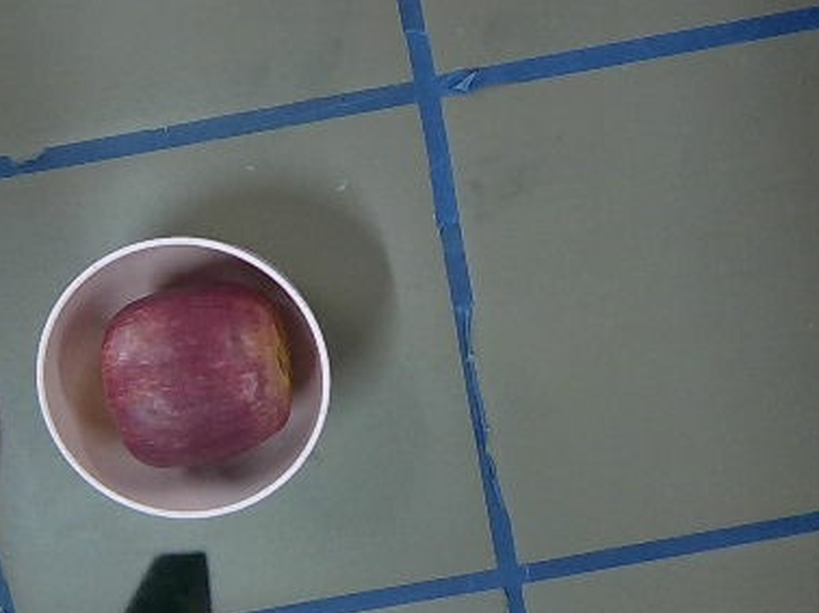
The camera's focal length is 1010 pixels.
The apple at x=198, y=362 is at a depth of 39.7cm.
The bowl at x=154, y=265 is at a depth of 43.5cm.
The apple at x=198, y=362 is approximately 7.3cm in width.
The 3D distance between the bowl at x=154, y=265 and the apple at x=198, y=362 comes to 5.9cm.
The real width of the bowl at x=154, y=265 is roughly 11.8cm.
